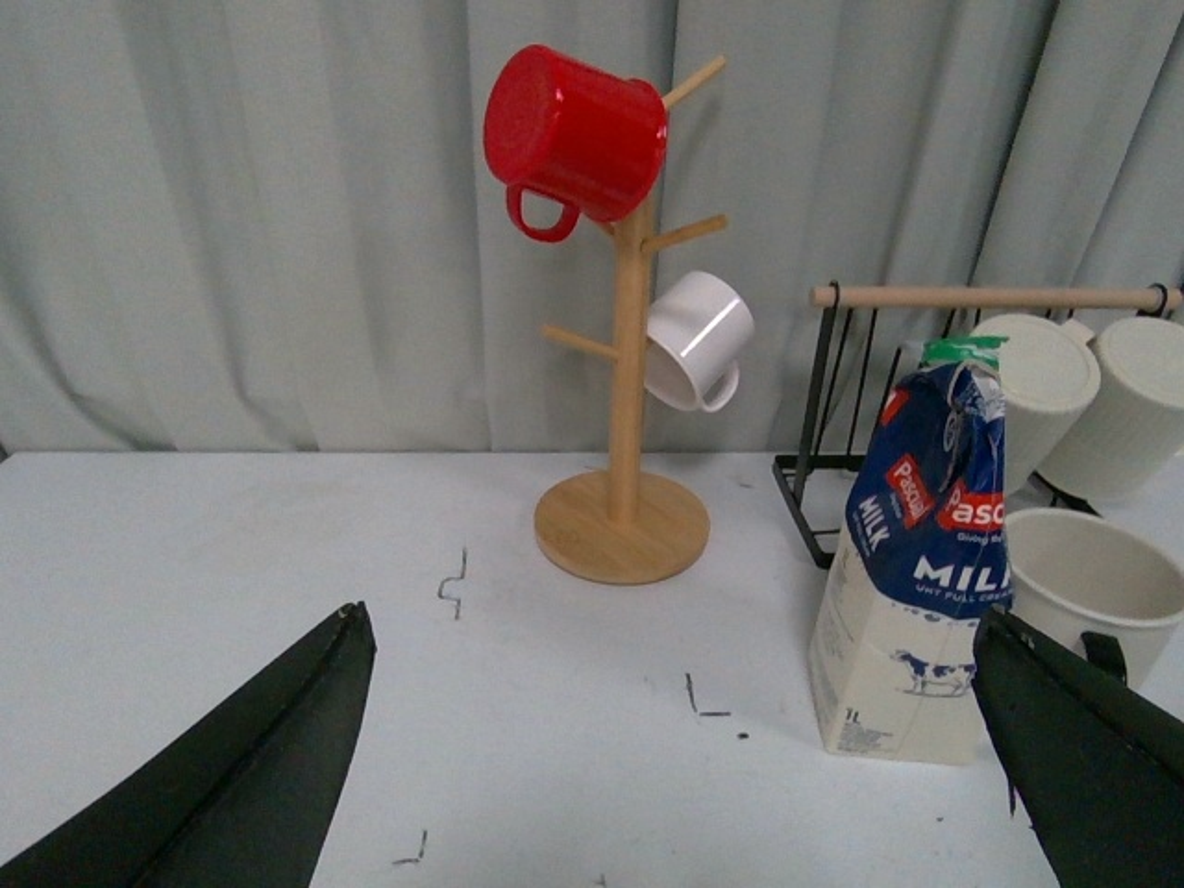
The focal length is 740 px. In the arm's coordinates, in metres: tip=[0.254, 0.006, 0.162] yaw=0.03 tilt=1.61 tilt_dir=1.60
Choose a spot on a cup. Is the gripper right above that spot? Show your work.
Cup: pixel (1096, 579)
Where the gripper would land: below the image
Gap right in the image ≈ 0.291 m
Gap up in the image ≈ 0.258 m
Image right, in the arm's axes = (cos(yaw), sin(yaw)) = (cos(0.03), sin(0.03)) = (1.000, 0.030)
Image up, in the arm's axes = (-sin(yaw), cos(yaw)) = (-0.030, 1.000)
Move = gap right × image right + gap up × image up = 0.291 × (1.000, 0.030) + 0.258 × (-0.030, 1.000) = (0.283, 0.267) m
Target = tip + move = (0.254, 0.006) + (0.283, 0.267) = (0.537, 0.273) m
Length of the move = √(0.283² + 0.267²) = 0.389 m
Lined up (within 0.02 m)? 0.389 ≥ 0.02, so no
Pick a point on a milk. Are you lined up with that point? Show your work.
Milk: pixel (920, 576)
Where the gripper would land: below the image
Gap right in the image ≈ 0.133 m
Gap up in the image ≈ 0.168 m
Image right, in the arm's axes = (cos(yaw), sin(yaw)) = (cos(0.03), sin(0.03)) = (1.000, 0.030)
Image up, in the arm's axes = (-sin(yaw), cos(yaw)) = (-0.030, 1.000)
Move = gap right × image right + gap up × image up = 0.133 × (1.000, 0.030) + 0.168 × (-0.030, 1.000) = (0.128, 0.172) m
Target = tip + move = (0.254, 0.006) + (0.128, 0.172) = (0.382, 0.178) m
Length of the move = √(0.128² + 0.172²) = 0.214 m
Lined up (within 0.02 m)? 0.214 ≥ 0.02, so no
